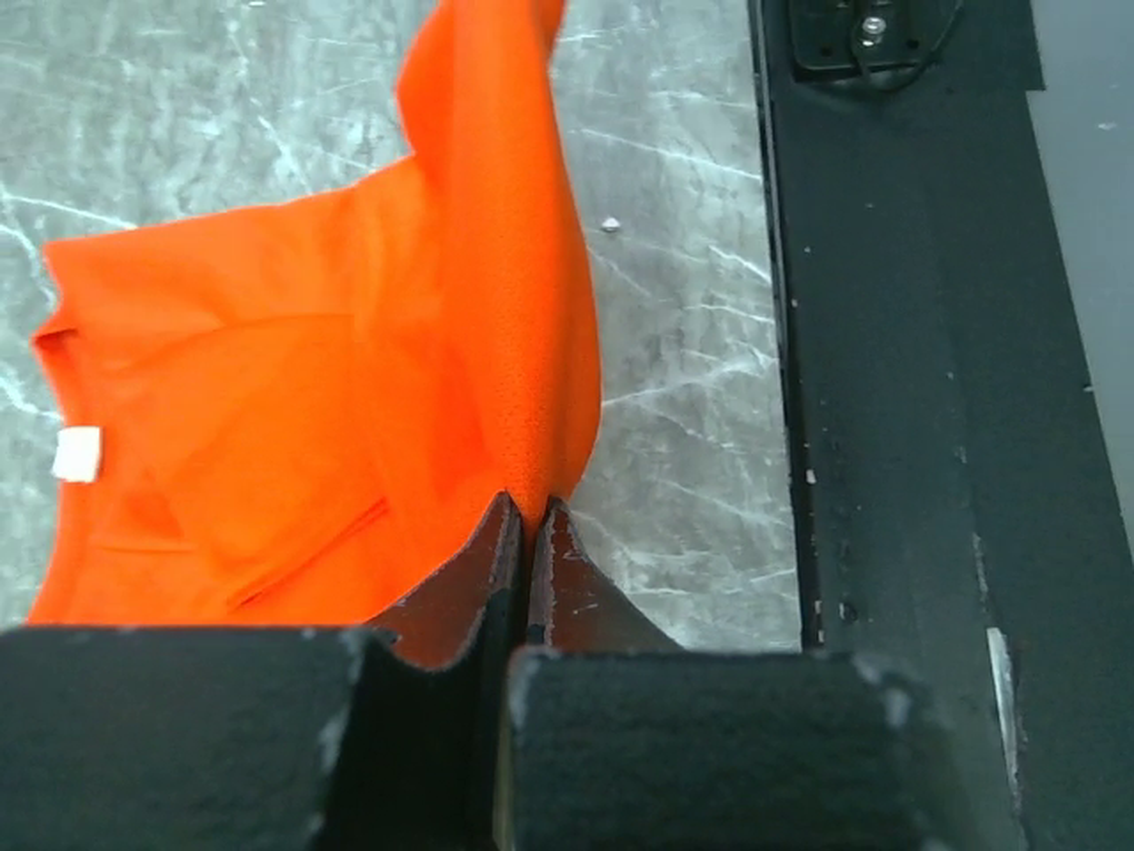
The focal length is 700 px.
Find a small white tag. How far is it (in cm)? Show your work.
Location: (80, 444)
Edges: (73, 481), (82, 428)
Span in pixels = sqrt((82 - 73)^2 + (481 - 428)^2) = 54 px
Actual span ≈ 2.5 cm
Distance = focal length * actual span / span in pixels = 700 * 2.5 / 54 = 32.4 cm
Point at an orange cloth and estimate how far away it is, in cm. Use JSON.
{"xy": [316, 380], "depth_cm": 32.0}
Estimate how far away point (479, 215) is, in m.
0.155
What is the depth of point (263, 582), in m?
0.297
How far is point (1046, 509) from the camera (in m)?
0.268
